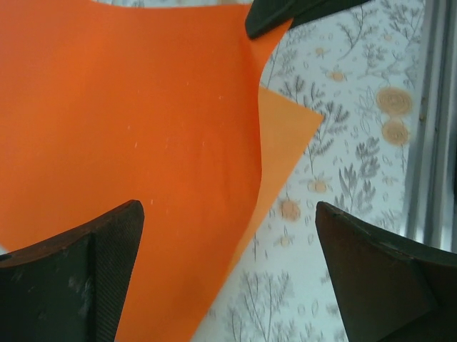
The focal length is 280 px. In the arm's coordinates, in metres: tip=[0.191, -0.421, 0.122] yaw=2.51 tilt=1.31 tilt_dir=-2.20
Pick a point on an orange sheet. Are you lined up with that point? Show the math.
Orange sheet: pixel (127, 103)
Going straight down, the gripper lands at: (232, 244)
Gap right in the picture ≈ -0.115 m
Gap up in the picture ≈ 0.151 m
Picture right, in the arm's axes = (cos(yaw), sin(yaw)) = (cos(2.51), sin(2.51)) = (-0.807, 0.590)
Picture up, in the arm's axes = (-sin(yaw), cos(yaw)) = (-0.590, -0.807)
Move = gap right × picture right + gap up × picture up = -0.115 × (-0.807, 0.590) + 0.151 × (-0.590, -0.807) = (0.004, -0.190) m
New position = tip + move = (0.191, -0.421) + (0.004, -0.190) = (0.195, -0.611) m
Distance to move = √(0.004² + (-0.190)²) = 0.190 m
Lined up (within 0.02 m)? 0.190 ≥ 0.02, so no
